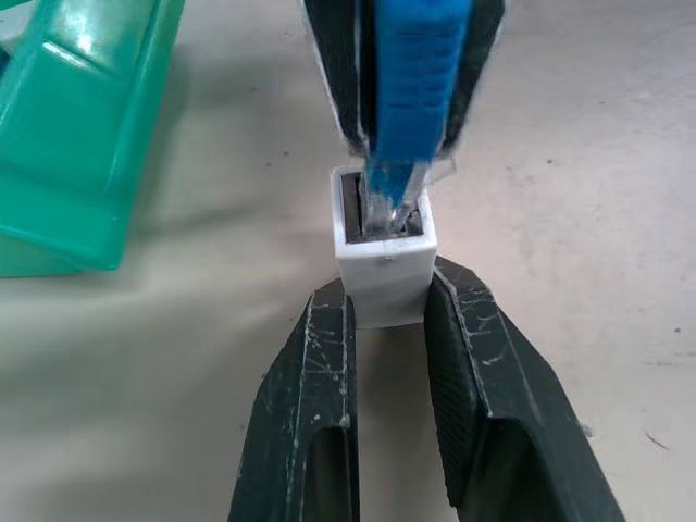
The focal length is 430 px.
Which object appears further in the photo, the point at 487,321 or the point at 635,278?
the point at 635,278

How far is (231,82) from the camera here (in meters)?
0.138

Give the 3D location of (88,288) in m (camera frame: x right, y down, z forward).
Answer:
(-0.068, 0.007, 0.111)

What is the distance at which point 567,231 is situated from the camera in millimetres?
105

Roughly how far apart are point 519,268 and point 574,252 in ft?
0.047

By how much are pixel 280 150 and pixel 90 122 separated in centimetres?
4.8

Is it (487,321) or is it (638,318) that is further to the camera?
(638,318)

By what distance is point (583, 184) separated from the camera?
0.364 feet

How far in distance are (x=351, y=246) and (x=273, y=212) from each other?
45mm

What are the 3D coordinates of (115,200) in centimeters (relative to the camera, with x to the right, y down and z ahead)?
(-5.7, -1.5, 10.4)

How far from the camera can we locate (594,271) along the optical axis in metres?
0.100

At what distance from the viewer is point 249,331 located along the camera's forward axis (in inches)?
3.98

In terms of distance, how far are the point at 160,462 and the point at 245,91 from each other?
0.352ft

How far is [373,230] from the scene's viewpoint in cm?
7.7

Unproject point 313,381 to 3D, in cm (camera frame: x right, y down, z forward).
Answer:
(-0.5, 1.8, 6.5)

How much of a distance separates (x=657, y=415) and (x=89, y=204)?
0.131 meters

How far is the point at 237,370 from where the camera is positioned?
0.097m

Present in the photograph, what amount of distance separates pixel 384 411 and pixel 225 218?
0.065 m

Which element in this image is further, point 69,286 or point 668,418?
point 69,286

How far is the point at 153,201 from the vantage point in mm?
121

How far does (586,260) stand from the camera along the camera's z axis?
10.2 cm
